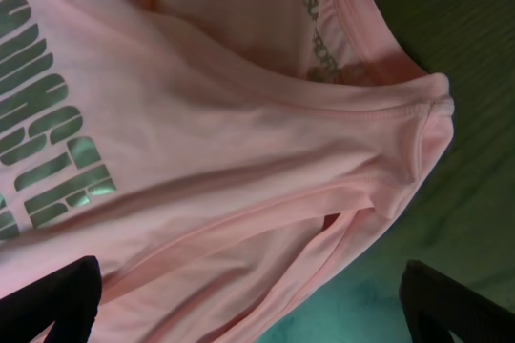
Query: Relative to the hand, does the pink T-shirt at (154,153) fall on the left or right?
1: right 2: left
Result: 2: left
Query: how far ahead of the gripper tips is the pink T-shirt along its axis
1: 6 centimeters 2: 42 centimeters 3: 11 centimeters 4: 22 centimeters
Result: 3: 11 centimeters
